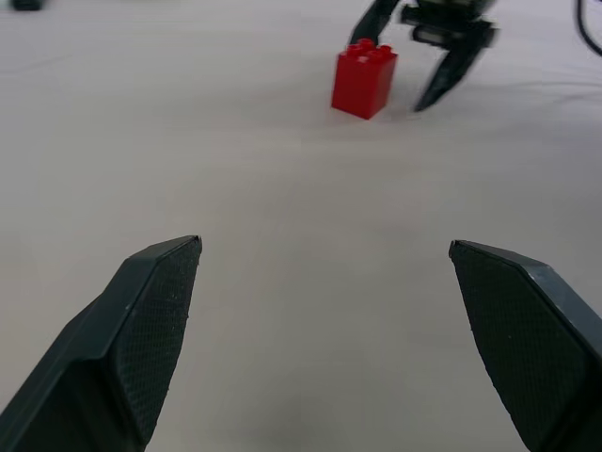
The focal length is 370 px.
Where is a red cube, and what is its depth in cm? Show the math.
Pixel: (364, 66)
Edges: (354, 114), (371, 41)
Size in the image = √((371 − 354)² + (114 − 41)²) = 75 px
Physical size ≈ 5.2 cm
Distance = focal length × physical size ÷ size in the image = 370 × 5.2 ÷ 75 = 25.7 cm
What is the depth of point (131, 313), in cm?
6.2
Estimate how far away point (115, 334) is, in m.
0.059
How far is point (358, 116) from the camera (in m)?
0.269
